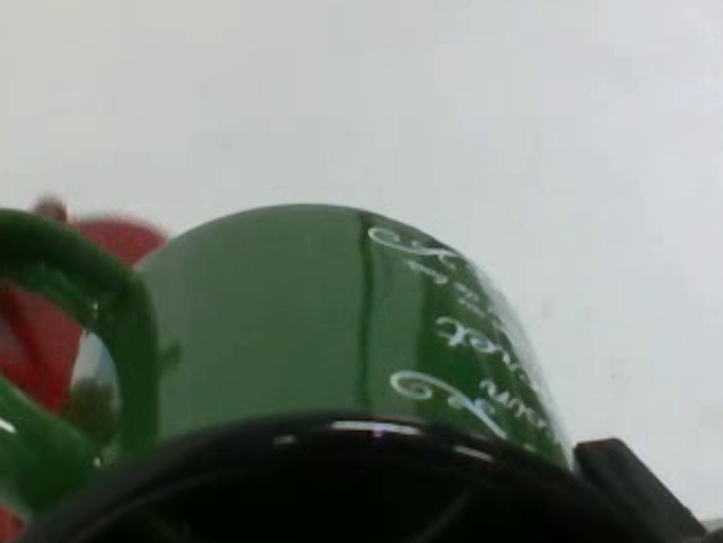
1. What's the depth of the spot at (653, 151) in this frame?
about 23.5 inches
2. Does the spot at (178, 120) fall at a range of less than 20 inches from the camera? Yes or no?
no
3. Does the spot at (650, 76) or the spot at (721, 380) sit farther from the camera?
the spot at (650, 76)
4. How far off is the spot at (582, 38) from whoever took this picture?
about 25.4 inches
